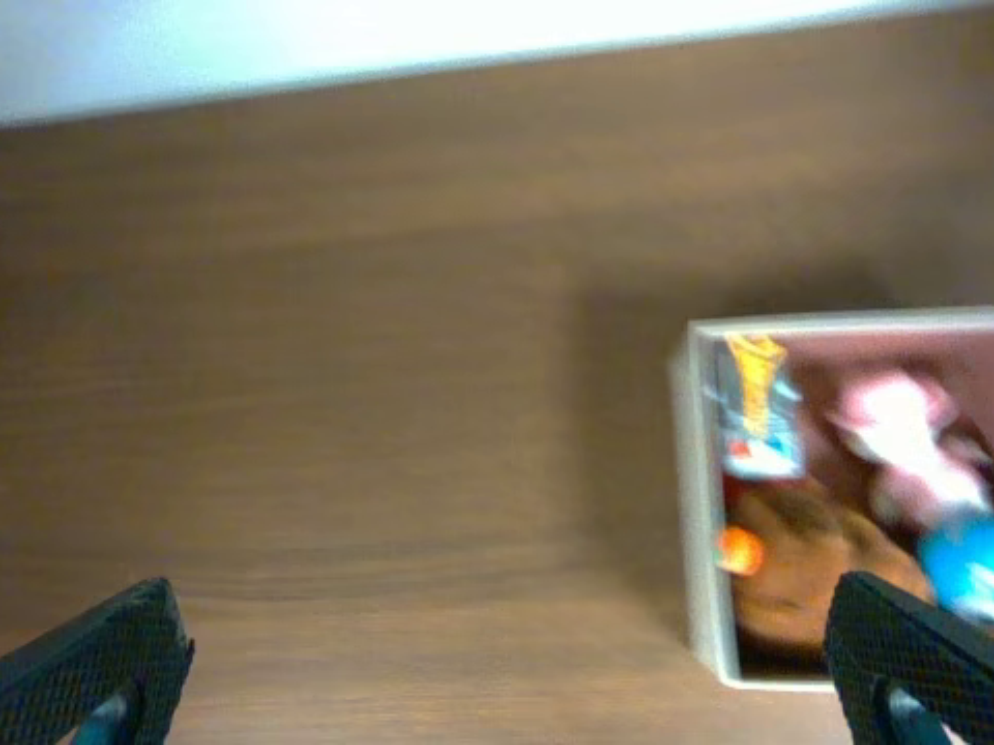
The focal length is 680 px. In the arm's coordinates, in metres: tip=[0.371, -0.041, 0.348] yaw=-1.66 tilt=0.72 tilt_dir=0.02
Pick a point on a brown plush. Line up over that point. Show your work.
Brown plush: pixel (823, 541)
Going straight down, the gripper lands at: (562, 564)
Error right in the picture ≈ 0.142 m
Error up in the picture ≈ 0.015 m
Picture right, in the arm's axes = (cos(yaw), sin(yaw)) = (cos(-1.66), sin(-1.66)) = (-0.089, -0.996)
Picture up, in the arm's axes = (-sin(yaw), cos(yaw)) = (0.996, -0.089)
Move = error right · picture right + error up · picture up = 0.142 · (-0.089, -0.996) + 0.015 · (0.996, -0.089) = (0.002, -0.143) m
Goal = tip + move = (0.371, -0.041) + (0.002, -0.143) = (0.373, -0.184) m
Length of the move = √(0.002² + (-0.143)²) = 0.143 m
Lined up already (within 0.02 m)? 0.143 ≥ 0.02, so no
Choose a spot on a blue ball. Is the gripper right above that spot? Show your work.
Blue ball: pixel (988, 565)
Going straight down, the gripper lands at: (562, 564)
Error right in the picture ≈ 0.223 m
Error up in the picture ≈ 0.003 m
Picture right, in the arm's axes = (cos(yaw), sin(yaw)) = (cos(-1.66), sin(-1.66)) = (-0.089, -0.996)
Picture up, in the arm's axes = (-sin(yaw), cos(yaw)) = (0.996, -0.089)
Move = error right · picture right + error up · picture up = 0.223 · (-0.089, -0.996) + 0.003 · (0.996, -0.089) = (-0.017, -0.222) m
Goal = tip + move = (0.371, -0.041) + (-0.017, -0.222) = (0.354, -0.263) m
Length of the move = √((-0.017)² + (-0.222)²) = 0.223 m
Lined up (within 0.02 m)? 0.223 ≥ 0.02, so no
